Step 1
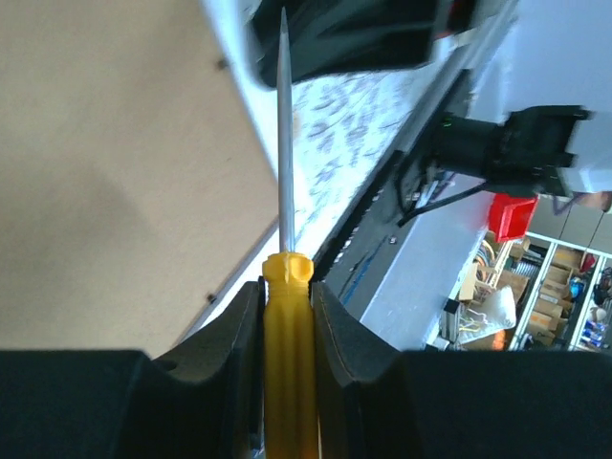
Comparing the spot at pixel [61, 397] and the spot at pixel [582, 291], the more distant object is the spot at pixel [582, 291].
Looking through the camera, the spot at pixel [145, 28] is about 148 millimeters away.
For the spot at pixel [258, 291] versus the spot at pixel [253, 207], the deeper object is the spot at pixel [253, 207].
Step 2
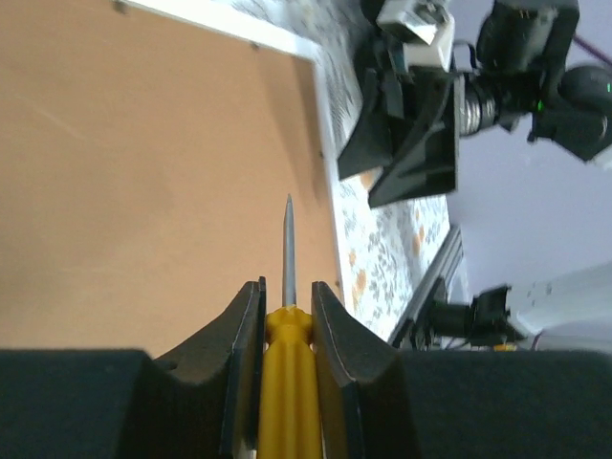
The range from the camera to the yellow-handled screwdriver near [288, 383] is 101 millimeters.
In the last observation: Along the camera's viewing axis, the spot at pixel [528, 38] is 352 millimeters out.
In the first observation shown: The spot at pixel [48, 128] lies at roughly 131 millimeters from the camera.
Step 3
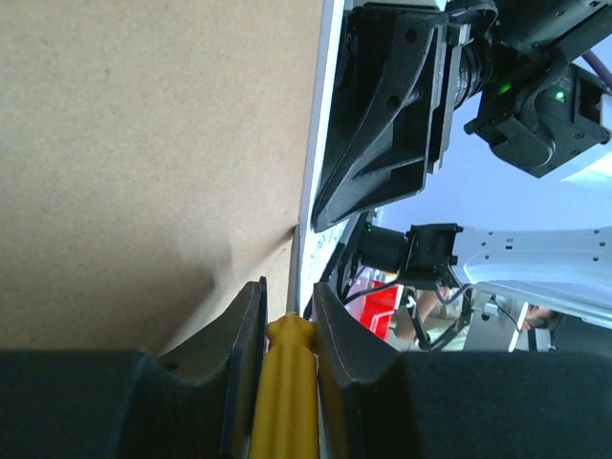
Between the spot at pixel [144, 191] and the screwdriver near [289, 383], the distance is 57 millimeters.
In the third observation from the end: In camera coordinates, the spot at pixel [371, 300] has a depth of 480 millimeters.
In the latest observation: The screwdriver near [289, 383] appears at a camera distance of 99 millimeters.
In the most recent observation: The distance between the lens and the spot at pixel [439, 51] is 217 millimeters.
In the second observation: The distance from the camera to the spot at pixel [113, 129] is 215 millimeters.
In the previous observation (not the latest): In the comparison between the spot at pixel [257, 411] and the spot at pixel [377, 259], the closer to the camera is the spot at pixel [257, 411].
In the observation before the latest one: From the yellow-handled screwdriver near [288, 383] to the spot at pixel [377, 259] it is 465 millimeters.
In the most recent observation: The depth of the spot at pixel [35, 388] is 31 millimeters.
